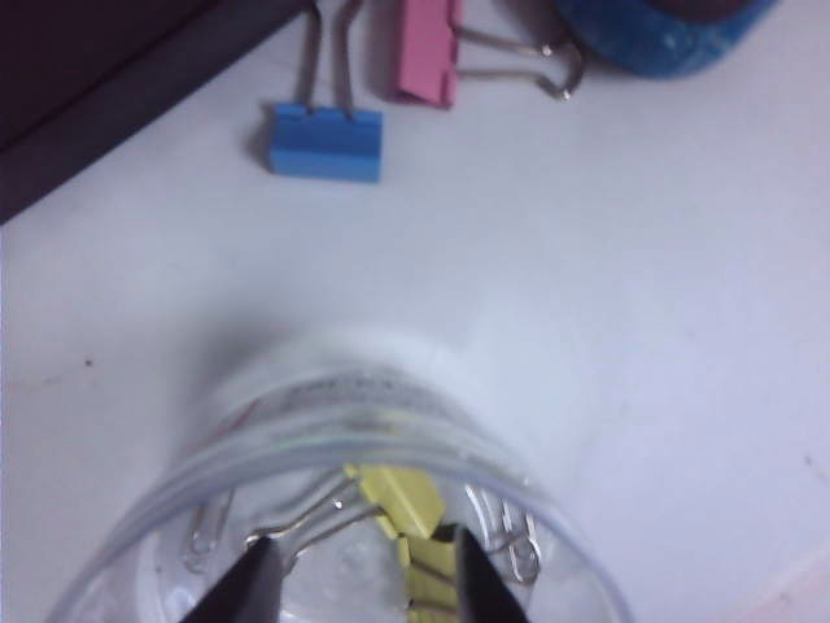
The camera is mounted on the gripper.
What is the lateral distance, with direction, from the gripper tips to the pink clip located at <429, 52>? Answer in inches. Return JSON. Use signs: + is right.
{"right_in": 0.4}
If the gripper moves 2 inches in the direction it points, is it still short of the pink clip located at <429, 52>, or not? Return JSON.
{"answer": true}
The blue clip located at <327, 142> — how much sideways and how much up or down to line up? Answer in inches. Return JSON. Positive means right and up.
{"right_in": -0.6, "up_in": 1.9}
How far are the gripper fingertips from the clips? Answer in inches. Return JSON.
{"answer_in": 2.0}
